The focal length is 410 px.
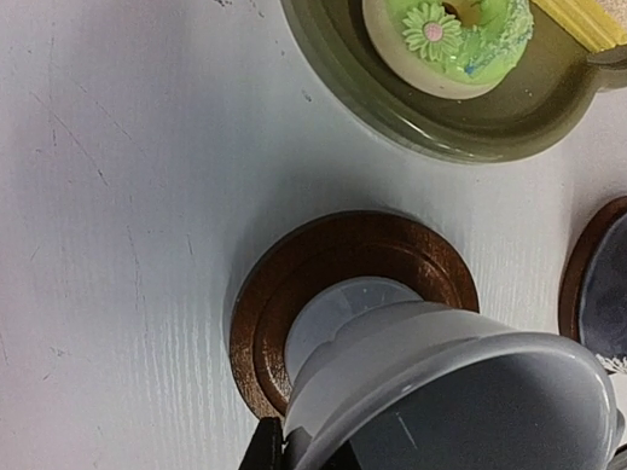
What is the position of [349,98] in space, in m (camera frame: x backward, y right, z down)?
(-0.146, 0.014, -0.050)

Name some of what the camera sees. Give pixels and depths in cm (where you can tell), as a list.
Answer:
- green ring cake (447, 12)
- mug (447, 399): 13.7 cm

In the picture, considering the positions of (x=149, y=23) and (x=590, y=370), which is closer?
(x=590, y=370)

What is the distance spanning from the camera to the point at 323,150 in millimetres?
157

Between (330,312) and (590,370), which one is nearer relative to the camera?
(590,370)

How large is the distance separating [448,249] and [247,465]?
123 mm

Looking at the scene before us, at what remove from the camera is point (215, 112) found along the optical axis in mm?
147

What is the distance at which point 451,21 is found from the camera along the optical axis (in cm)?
11.8

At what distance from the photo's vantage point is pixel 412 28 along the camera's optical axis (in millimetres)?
120

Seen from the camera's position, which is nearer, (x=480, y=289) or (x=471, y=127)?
(x=471, y=127)

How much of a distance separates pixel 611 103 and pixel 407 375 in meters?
0.212

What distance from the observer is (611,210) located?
0.605 ft

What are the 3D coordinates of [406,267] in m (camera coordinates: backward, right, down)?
(-0.162, 0.037, 0.013)

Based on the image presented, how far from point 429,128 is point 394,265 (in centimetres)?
5.5

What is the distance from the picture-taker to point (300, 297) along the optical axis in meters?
0.156

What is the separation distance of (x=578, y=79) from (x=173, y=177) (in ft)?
0.620

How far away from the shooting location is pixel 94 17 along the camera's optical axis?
131mm

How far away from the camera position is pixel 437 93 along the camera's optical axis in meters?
0.144
